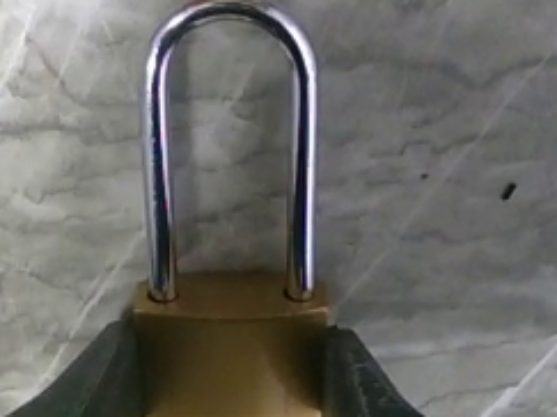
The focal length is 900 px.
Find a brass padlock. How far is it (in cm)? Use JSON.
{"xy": [230, 340], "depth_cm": 13.7}
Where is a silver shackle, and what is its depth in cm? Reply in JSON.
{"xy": [212, 8], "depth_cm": 11.7}
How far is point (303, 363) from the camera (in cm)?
14.0
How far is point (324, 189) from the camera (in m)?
0.137
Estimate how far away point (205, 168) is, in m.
0.133
